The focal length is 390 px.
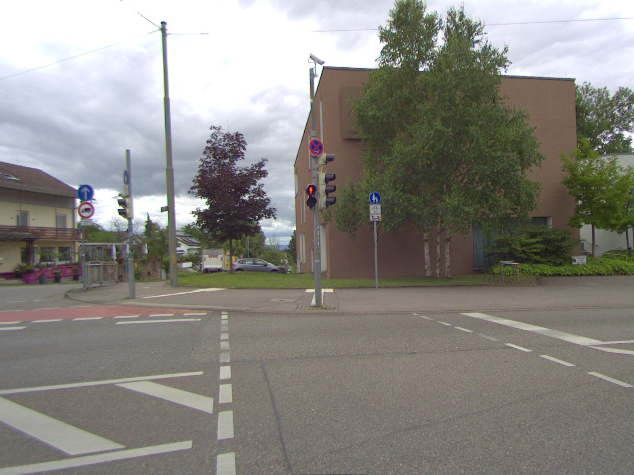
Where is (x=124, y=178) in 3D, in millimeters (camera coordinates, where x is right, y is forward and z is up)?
(-5596, 11767, 1647)

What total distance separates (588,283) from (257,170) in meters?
16.5

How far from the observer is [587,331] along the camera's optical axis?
6.36m

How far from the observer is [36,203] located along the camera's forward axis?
122 feet

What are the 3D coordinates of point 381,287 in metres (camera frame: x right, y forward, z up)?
(2.13, 12.68, -1.60)

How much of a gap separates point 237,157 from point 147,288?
391 inches

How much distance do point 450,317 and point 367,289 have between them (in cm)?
457

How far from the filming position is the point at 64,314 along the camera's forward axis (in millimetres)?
8722

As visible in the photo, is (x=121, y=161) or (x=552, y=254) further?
(x=552, y=254)

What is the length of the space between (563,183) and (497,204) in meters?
6.82

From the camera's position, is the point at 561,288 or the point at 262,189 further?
the point at 262,189

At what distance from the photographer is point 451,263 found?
19.8 m

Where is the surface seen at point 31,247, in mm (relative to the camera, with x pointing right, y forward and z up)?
(-25625, 36753, -887)

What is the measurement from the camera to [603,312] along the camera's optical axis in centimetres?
816

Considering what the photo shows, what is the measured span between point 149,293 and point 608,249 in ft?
85.4

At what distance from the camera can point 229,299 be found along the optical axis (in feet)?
34.3

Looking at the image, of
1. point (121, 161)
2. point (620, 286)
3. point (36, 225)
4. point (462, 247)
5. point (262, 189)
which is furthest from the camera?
point (36, 225)

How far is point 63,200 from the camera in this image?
1579 inches

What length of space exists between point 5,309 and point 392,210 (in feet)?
36.7

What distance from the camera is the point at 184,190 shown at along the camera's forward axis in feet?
70.9

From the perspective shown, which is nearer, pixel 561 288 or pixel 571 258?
pixel 561 288

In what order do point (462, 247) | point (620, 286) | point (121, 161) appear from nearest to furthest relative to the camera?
point (121, 161) → point (620, 286) → point (462, 247)

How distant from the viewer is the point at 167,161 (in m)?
16.0
